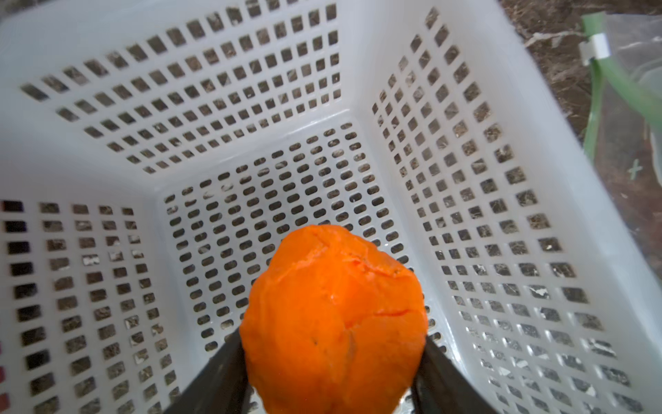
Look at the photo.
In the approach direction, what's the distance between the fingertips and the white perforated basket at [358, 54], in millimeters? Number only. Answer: 111
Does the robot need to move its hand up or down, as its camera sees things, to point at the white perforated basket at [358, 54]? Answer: up
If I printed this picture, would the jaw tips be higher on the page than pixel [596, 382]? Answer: yes
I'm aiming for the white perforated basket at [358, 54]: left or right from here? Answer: right
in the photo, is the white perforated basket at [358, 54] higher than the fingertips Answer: yes
